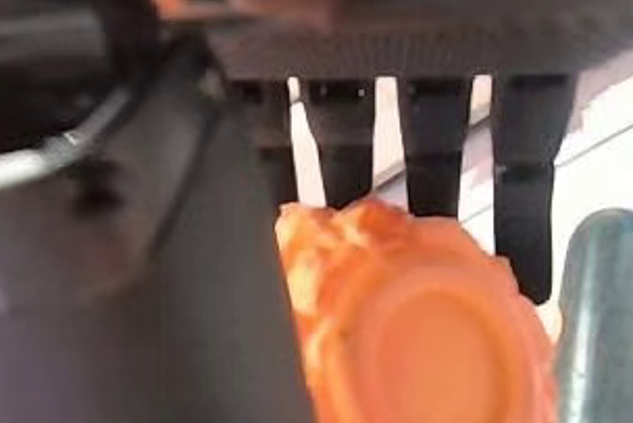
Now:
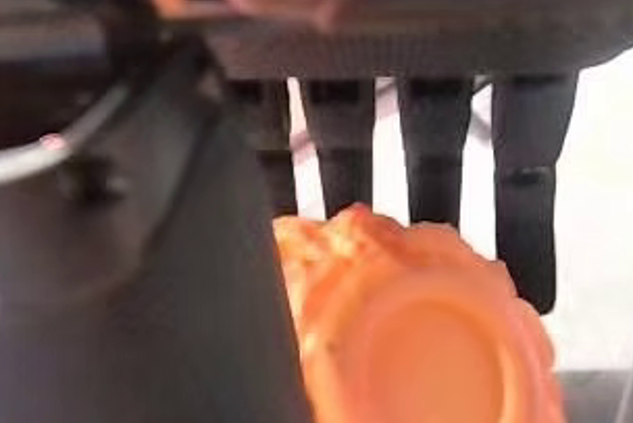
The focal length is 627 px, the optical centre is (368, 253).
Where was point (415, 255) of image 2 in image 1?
moved
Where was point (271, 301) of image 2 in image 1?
on the gripper
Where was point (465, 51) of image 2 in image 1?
on the gripper
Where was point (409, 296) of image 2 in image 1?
moved
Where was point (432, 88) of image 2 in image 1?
on the gripper
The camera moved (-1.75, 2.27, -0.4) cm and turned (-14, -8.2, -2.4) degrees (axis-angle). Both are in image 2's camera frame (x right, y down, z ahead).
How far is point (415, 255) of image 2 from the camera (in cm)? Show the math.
Same point in image 1: it moved, so can't triangulate
Depth ≈ 11.0 cm
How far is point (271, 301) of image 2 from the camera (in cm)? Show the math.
Same point in image 1: it moves with the camera, so can't triangulate
Depth ≈ 6.1 cm
